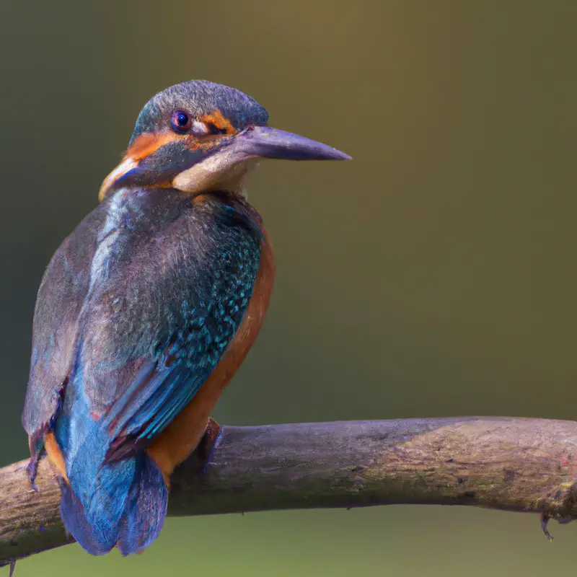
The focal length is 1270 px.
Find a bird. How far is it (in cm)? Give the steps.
Pixel: (151, 311)
Edge pixels: (76, 538), (227, 87)
Apparent size = √((227 - 76)² + (538 - 87)²) = 476 px
Physical size ≈ 13.7 cm
Distance from the camera = focal length × physical size / apparent size = 1270 × 13.7 / 476 = 36.6 cm
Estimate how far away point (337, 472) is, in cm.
37.8
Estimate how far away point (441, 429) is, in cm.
38.1
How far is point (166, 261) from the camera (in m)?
0.365
